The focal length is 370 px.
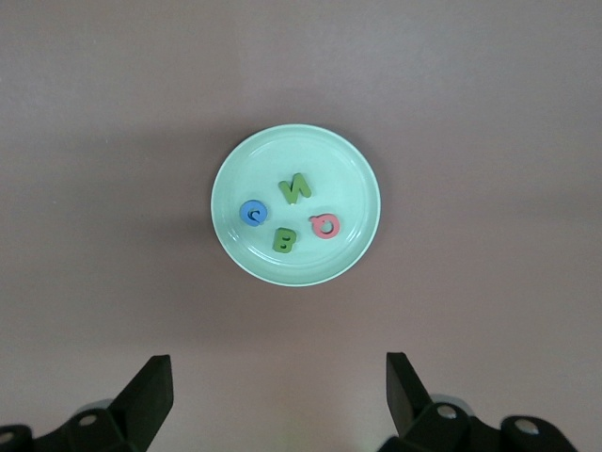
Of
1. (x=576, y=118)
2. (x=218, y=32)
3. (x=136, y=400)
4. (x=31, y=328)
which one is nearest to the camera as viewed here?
(x=136, y=400)

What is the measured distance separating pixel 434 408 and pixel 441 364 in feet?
1.566

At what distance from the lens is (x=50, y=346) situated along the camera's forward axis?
52.5 centimetres

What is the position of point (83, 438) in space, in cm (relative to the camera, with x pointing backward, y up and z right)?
(-9.6, -5.6, -5.8)

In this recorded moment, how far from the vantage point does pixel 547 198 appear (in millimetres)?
445

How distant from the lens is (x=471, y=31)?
0.385 metres

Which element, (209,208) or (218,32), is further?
(209,208)

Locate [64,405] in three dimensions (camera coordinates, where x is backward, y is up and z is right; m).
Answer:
(-0.564, -0.278, -0.373)

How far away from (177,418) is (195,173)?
39.5cm

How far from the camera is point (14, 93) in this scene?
0.409 metres

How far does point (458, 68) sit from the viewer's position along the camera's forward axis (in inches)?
15.65

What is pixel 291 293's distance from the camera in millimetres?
493

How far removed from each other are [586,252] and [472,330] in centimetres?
17.7

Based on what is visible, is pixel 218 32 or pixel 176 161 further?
pixel 176 161

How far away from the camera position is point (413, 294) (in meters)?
0.492

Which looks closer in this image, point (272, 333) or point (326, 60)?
point (326, 60)

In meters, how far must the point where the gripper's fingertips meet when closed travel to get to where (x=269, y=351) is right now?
0.382

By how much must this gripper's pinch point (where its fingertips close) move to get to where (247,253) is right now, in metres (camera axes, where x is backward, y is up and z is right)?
(-0.296, 0.027, -0.059)

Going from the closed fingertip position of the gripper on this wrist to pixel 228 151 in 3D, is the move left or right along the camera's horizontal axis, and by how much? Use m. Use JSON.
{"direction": "left", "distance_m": 0.078}

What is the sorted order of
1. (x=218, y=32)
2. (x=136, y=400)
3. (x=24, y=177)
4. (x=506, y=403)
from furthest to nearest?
(x=506, y=403), (x=24, y=177), (x=218, y=32), (x=136, y=400)

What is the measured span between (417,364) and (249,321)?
0.829 ft

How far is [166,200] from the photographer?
1.477 feet

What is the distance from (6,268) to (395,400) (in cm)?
55.7

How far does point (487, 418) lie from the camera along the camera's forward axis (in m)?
0.565

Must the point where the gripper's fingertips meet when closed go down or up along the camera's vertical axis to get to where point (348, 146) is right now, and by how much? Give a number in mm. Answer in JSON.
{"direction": "up", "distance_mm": 149}

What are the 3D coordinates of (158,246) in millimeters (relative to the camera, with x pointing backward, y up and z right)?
(-471, -24, -188)

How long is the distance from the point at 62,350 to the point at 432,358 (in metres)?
0.540
